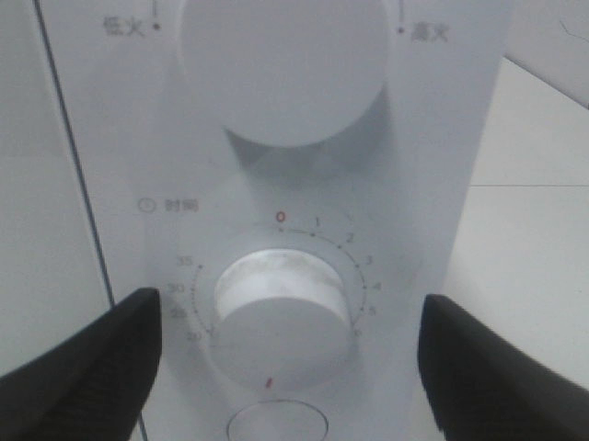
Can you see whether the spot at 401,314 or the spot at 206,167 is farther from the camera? The spot at 401,314 is the farther one.
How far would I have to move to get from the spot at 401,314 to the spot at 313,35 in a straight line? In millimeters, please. About 86mm, straight-line.
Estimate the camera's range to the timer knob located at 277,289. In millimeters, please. Looks like 108mm.
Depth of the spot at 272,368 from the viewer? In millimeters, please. 118mm.
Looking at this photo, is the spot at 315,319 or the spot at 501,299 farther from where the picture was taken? The spot at 501,299, I'd say.
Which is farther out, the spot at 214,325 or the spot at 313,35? The spot at 214,325 is the farther one.
